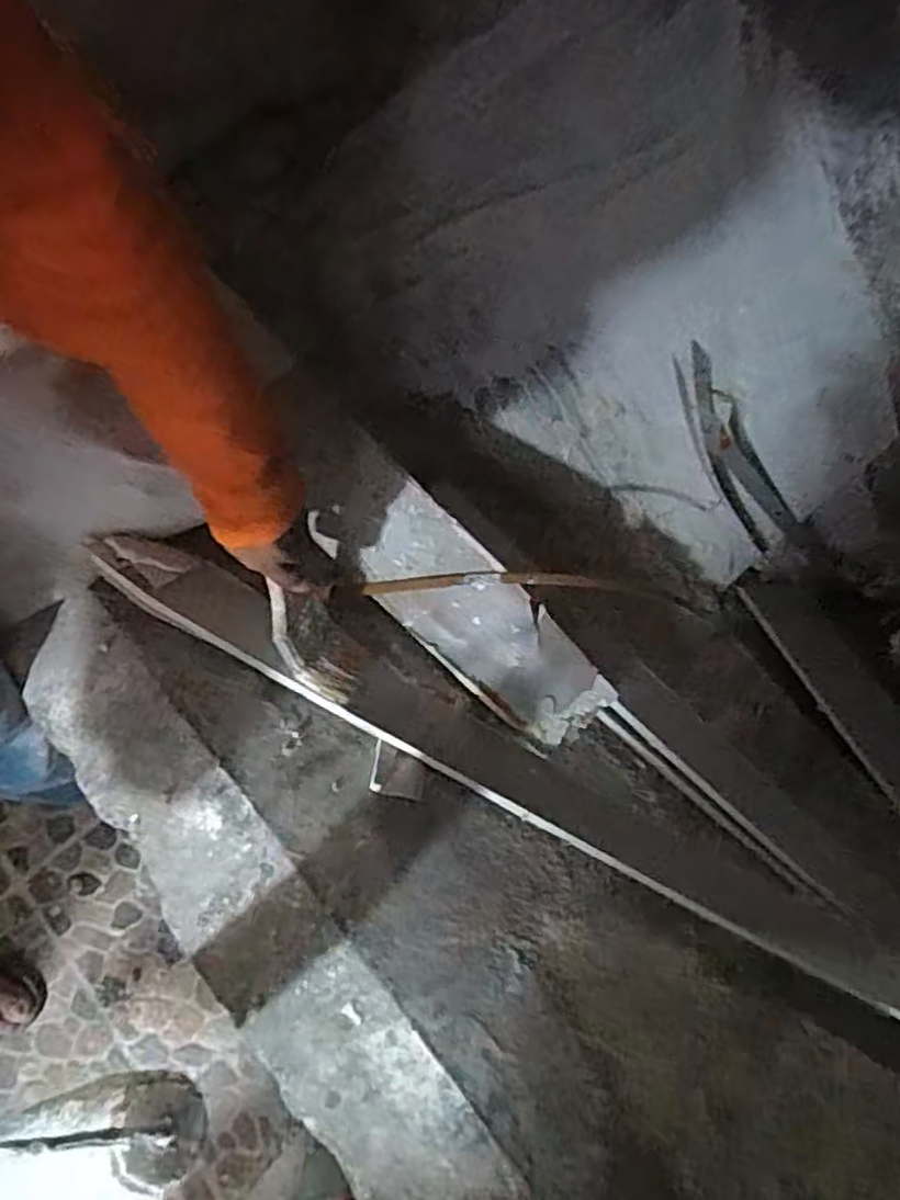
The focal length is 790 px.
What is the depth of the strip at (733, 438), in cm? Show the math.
Edge pixels: (691, 343), (794, 539)
Actual size ≈ 29.7 cm
Size in pixels = √((794 − 691)² + (539 − 343)²) = 221 px
Depth = focal length × actual size / size in pixels = 790 × 29.7 / 221 = 106.2 cm
